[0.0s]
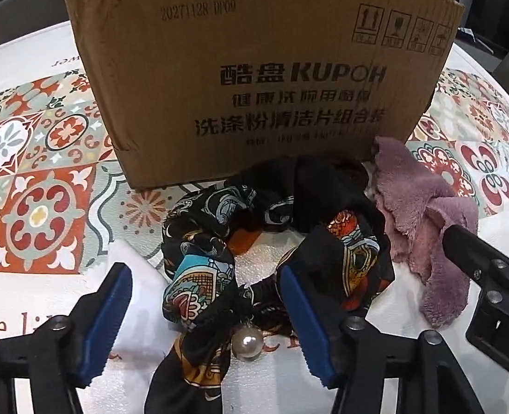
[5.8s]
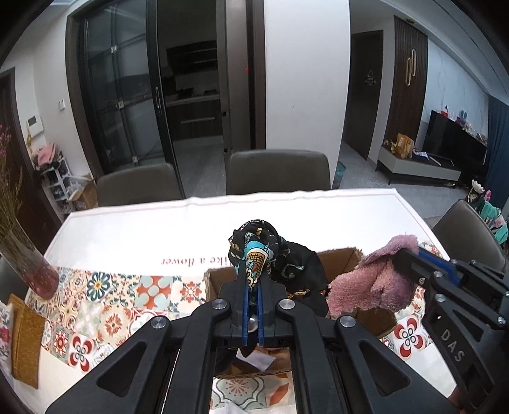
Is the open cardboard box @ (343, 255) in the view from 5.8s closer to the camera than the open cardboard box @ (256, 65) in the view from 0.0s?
No
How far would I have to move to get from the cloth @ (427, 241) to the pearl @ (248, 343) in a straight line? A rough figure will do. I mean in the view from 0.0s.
5 inches
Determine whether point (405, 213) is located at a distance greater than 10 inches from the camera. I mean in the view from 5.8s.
Yes
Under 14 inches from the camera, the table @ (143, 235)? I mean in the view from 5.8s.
No
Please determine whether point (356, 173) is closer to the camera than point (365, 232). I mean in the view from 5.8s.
No
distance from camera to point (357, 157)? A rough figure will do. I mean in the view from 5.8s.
107 inches
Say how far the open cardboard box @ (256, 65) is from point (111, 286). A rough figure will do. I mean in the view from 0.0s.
5 inches
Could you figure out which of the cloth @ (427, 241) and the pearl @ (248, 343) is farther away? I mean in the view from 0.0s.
The cloth
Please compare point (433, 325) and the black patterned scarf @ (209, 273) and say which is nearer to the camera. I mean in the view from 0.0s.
The black patterned scarf @ (209, 273)
